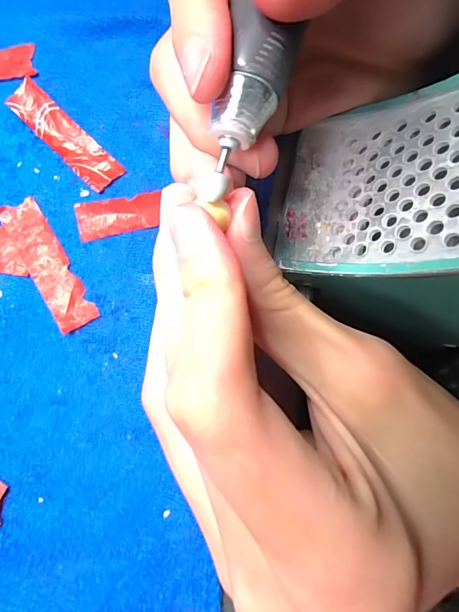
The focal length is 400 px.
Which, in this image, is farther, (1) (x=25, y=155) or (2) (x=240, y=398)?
(1) (x=25, y=155)

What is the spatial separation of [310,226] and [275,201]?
0.065 ft

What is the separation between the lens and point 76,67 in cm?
17.1

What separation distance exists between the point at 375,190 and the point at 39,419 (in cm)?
15.1

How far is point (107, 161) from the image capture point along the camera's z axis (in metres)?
0.164

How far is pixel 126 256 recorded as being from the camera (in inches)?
6.30

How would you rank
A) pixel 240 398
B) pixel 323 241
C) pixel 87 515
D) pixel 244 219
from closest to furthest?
pixel 240 398
pixel 244 219
pixel 87 515
pixel 323 241

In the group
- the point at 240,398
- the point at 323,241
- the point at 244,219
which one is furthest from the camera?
the point at 323,241

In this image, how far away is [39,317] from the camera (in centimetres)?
15.1

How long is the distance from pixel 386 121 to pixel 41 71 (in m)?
0.153

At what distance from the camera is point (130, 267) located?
0.523 ft

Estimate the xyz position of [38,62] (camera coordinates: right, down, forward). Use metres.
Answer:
(-0.088, -0.113, 0.167)

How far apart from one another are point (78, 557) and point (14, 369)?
2.64 inches

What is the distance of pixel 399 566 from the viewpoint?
0.270 feet

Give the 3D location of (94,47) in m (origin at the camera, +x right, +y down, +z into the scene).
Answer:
(-0.064, -0.123, 0.174)

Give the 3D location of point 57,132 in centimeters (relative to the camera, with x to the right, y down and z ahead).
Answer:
(-7.4, -7.5, 16.1)

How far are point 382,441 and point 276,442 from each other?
43 mm

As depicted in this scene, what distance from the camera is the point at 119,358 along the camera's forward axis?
0.153 meters

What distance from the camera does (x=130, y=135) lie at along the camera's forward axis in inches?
6.67

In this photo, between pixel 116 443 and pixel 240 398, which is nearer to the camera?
pixel 240 398

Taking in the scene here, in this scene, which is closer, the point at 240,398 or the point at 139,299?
the point at 240,398

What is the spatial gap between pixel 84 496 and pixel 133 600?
0.036m

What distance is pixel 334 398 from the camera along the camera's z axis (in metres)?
0.111
